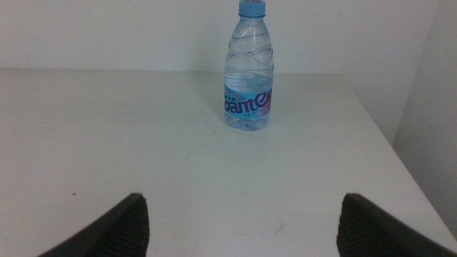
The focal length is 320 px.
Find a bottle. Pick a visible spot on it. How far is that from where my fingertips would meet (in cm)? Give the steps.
Where the fingertips would meet: at (246, 214), depth ~ 11.9 cm
Bottle: at (249, 68), depth ~ 40.8 cm
Ahead = object depth - fingertip depth = 40.8 - 11.9 = 28.9 cm
Right of the fingertips ~ 2.0 cm
Down from the fingertips ~ -10.8 cm
Straight-line distance = sqrt(ahead**2 + right**2 + down**2) = sqrt(28.9**2 + 2.0**2 + (-10.8)**2) = 30.9 cm
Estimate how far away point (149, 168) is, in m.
0.39
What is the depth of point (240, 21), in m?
0.39
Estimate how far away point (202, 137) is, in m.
0.44
